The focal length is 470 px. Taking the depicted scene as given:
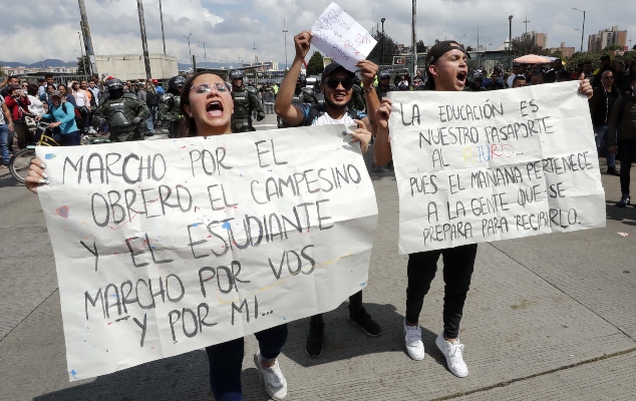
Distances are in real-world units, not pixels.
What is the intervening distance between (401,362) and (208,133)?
69.4 inches

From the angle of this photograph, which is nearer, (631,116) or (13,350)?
(13,350)

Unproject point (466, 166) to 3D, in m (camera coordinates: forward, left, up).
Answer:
(2.65, -0.85, 0.19)

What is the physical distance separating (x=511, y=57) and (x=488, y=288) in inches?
1321

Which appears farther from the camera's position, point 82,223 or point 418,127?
point 418,127

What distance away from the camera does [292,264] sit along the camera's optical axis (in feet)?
7.20

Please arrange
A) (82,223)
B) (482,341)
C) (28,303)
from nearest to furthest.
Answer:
1. (82,223)
2. (482,341)
3. (28,303)

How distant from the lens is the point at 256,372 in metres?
2.80

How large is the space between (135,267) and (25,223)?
17.2 ft

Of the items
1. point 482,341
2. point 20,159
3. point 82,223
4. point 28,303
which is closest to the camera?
point 82,223

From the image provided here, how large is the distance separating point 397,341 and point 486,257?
70.3 inches

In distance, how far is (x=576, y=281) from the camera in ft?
12.5

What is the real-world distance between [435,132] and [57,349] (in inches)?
110

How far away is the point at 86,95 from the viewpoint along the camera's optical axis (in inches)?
622

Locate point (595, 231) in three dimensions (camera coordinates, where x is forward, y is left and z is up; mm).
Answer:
(5047, -3006, -332)

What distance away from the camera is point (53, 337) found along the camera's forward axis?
10.7ft

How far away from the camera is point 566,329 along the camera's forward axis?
3.09m

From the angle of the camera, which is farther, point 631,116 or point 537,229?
point 631,116

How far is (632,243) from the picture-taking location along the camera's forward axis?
469cm

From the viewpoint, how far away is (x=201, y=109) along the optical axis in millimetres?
2209

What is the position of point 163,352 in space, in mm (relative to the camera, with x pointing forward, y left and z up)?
(2010, 669, -656)

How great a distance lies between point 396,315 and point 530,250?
192 cm

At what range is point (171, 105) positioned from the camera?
929 centimetres
